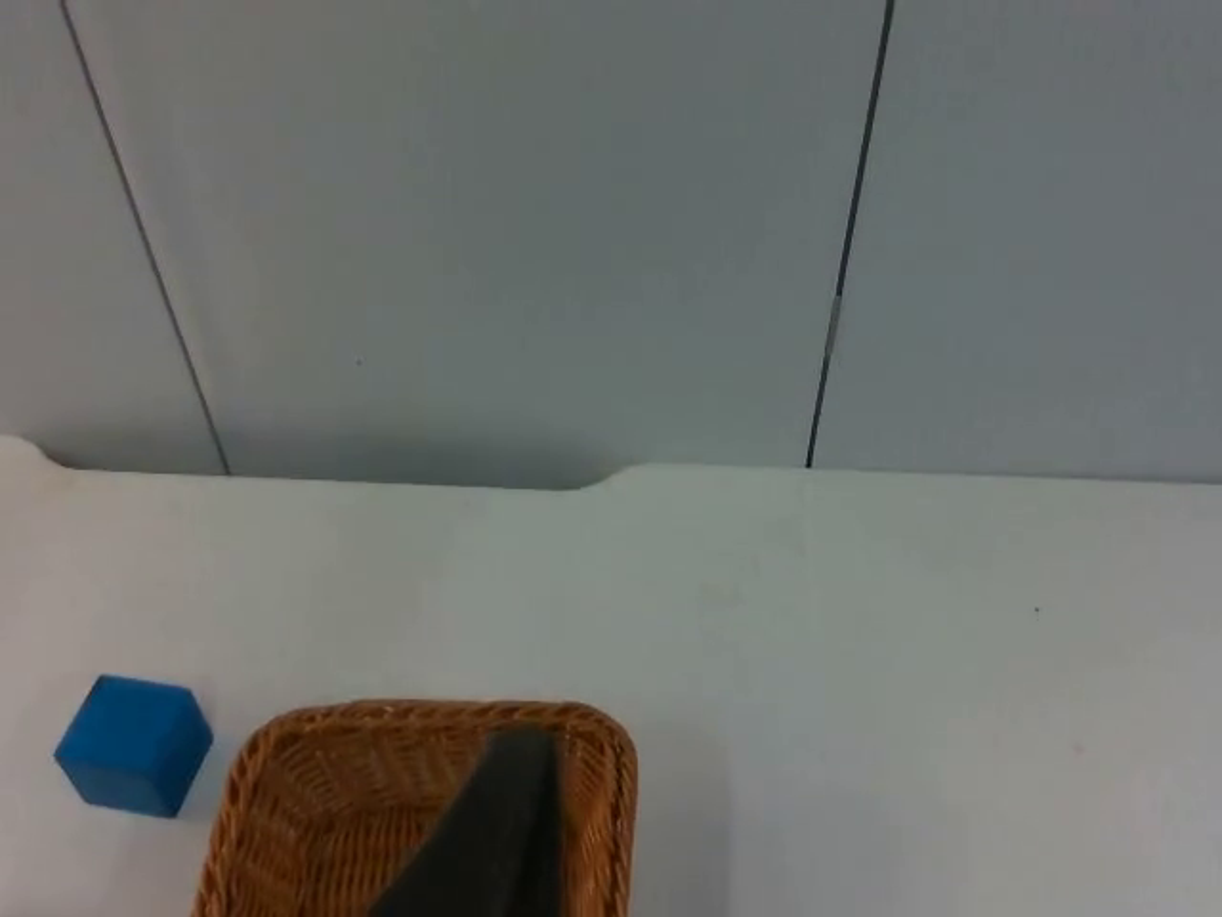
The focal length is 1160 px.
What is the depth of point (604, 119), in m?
0.579
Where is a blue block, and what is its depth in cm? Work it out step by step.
Location: (134, 746)
Edges: (105, 806), (164, 683)
Size in pixels = √((164 - 105)² + (806 - 683)²) = 136 px
Actual size ≈ 6.8 cm
Distance = focal length × actual size / size in pixels = 1160 × 6.8 / 136 = 58.0 cm
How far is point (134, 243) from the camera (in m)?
0.659
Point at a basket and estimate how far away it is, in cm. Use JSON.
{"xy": [337, 791], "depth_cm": 58.2}
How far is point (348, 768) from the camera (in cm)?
57.6
